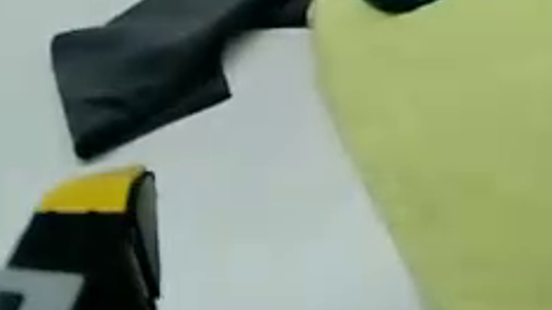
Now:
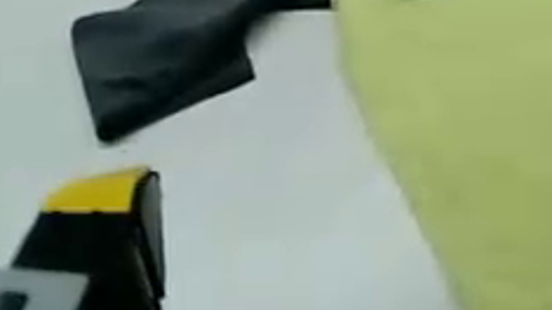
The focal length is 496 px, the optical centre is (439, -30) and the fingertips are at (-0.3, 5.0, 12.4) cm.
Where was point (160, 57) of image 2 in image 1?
[141, 74]
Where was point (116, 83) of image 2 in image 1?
[95, 100]
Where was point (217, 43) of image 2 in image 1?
[198, 58]
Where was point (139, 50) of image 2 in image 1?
[119, 66]
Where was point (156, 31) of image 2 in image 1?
[136, 47]
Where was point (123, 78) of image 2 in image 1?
[102, 96]
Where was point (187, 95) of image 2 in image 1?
[165, 114]
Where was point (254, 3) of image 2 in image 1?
[235, 17]
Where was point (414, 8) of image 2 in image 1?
[391, 25]
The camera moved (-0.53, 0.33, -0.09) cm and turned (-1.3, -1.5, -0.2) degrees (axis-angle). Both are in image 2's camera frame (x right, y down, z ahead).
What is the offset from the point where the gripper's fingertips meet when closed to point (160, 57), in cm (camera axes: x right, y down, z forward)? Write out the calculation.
Same point in image 1: (141, 74)
Lens distortion: too large to triangulate
Depth: about 25.5 cm
Right of the camera: about -16.4 cm
Down from the camera: about 5.1 cm
Offset = (right, down, depth) - fingertips = (-16.4, 5.1, 25.5) - (-0.3, 5.0, 12.4) = (-16.1, 0.1, 13.1) cm
Is that point where the fingertips would close? no
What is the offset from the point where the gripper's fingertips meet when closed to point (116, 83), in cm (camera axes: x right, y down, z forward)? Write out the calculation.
Same point in image 1: (95, 100)
Lens distortion: too large to triangulate
Depth: about 23.9 cm
Right of the camera: about -18.9 cm
Down from the camera: about 6.6 cm
Offset = (right, down, depth) - fingertips = (-18.9, 6.6, 23.9) - (-0.3, 5.0, 12.4) = (-18.6, 1.6, 11.5) cm
Is that point where the fingertips would close? no
